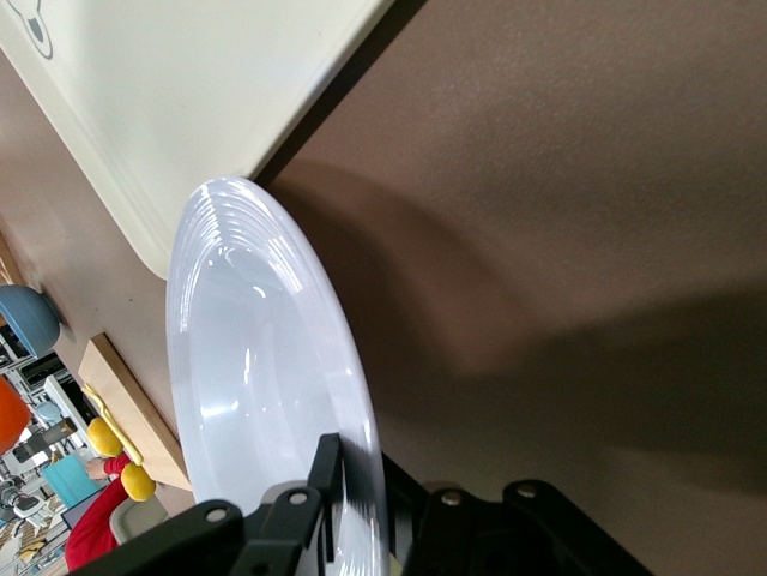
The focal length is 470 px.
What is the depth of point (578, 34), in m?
0.10
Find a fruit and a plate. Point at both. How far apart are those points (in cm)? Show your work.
Fruit: pixel (104, 441), depth ≈ 86.9 cm
Plate: pixel (267, 377), depth ≈ 24.6 cm
Difference in the image plane ≈ 52.7 cm
Depth difference = 86.9 - 24.6 = 62.3 cm
Distance = √(difference in the image plane² + depth difference²) = √(52.7² + 62.3²) = 81.6 cm
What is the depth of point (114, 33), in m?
0.22
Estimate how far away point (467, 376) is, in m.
0.17
